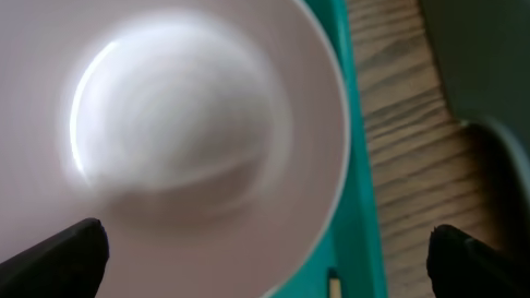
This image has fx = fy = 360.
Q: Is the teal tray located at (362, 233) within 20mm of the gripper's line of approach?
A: nope
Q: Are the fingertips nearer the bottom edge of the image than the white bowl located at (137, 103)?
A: yep
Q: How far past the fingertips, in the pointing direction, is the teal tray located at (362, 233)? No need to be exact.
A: 34mm
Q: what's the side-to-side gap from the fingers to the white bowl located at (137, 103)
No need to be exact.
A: left by 54mm
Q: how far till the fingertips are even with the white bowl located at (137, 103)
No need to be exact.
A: 64mm
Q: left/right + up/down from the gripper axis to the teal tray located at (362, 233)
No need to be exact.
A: right by 38mm, then down by 32mm
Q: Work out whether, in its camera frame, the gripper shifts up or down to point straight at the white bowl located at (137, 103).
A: up
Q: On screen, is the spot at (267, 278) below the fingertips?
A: yep
